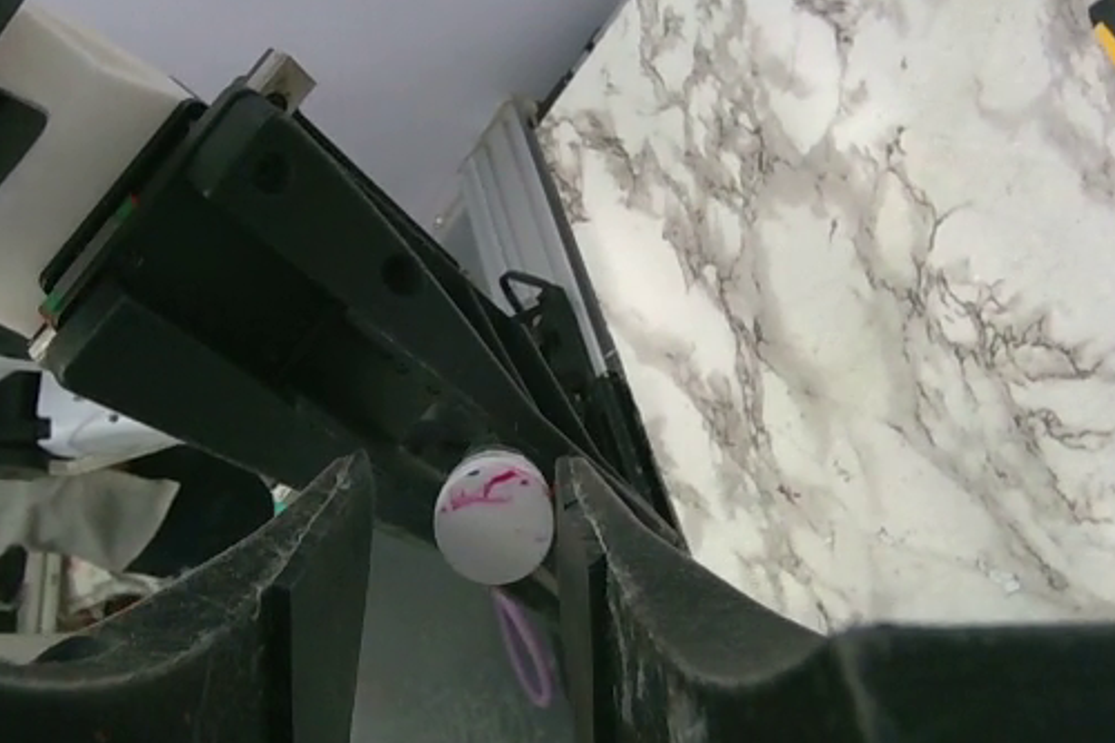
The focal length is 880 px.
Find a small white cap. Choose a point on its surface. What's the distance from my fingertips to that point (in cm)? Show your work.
Where the fingertips would meet: pixel (460, 471), depth ≈ 14.9 cm
Small white cap: pixel (496, 500), depth ≈ 16.2 cm
Ahead = object depth - fingertip depth = 16.2 - 14.9 = 1.3 cm
Right of the fingertips ≈ 0.6 cm
Down from the fingertips ≈ 0.7 cm
Total distance = √(ahead² + right² + down²) = √(1.3² + 0.6² + 0.7²) = 1.6 cm
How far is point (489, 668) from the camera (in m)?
0.648
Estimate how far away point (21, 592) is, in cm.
201.7
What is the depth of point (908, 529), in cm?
38.9
